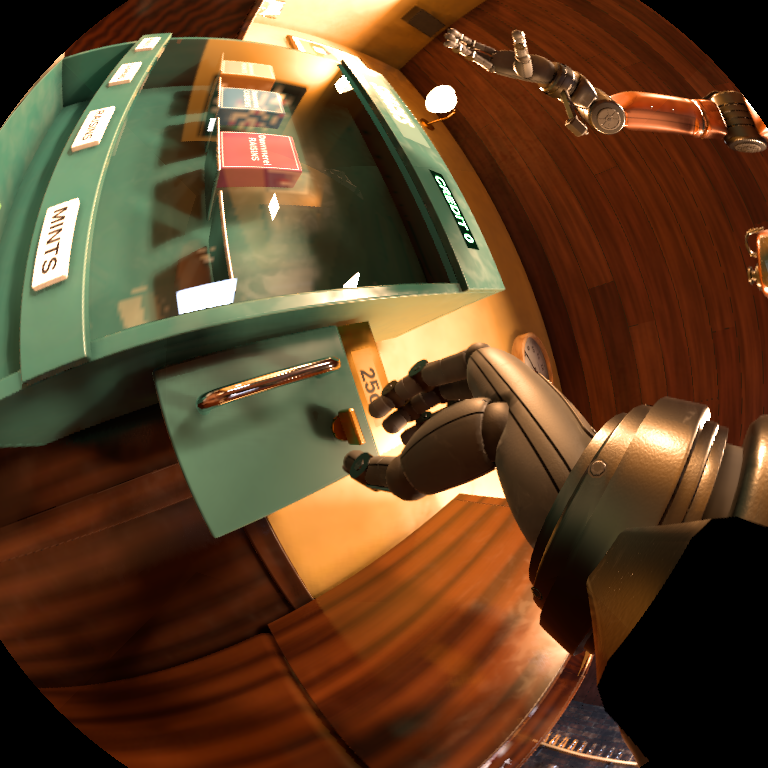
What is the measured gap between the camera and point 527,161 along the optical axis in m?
0.904

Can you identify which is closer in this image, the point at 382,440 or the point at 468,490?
the point at 382,440

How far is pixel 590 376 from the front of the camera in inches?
40.92

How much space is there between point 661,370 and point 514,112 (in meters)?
1.412

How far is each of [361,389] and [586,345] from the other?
1232mm

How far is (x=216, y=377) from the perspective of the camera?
0.535 ft

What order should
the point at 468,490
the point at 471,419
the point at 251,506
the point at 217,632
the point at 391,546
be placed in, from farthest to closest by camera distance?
1. the point at 468,490
2. the point at 391,546
3. the point at 217,632
4. the point at 251,506
5. the point at 471,419

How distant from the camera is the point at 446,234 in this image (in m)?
0.274

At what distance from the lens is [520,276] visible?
1.087 metres

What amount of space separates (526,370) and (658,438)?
57 mm

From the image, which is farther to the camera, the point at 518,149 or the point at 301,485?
the point at 518,149

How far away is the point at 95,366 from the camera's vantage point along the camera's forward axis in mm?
95

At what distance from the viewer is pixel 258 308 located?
153 mm

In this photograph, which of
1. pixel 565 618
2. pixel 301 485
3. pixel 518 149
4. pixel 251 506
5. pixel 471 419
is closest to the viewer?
pixel 565 618

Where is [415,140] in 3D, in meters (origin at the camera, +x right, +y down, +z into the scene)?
(0.046, -0.354, 0.294)

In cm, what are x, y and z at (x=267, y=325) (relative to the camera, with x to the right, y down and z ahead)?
(-8.0, -4.0, 17.7)

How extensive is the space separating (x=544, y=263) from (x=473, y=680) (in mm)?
1407

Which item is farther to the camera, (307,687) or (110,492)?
(110,492)

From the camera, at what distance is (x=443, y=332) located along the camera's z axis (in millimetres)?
663

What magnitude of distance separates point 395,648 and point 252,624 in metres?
0.241

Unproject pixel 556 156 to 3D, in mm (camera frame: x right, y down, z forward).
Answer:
(790, -1042, 791)

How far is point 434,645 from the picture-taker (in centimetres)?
20.3

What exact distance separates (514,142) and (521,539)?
1.597 m
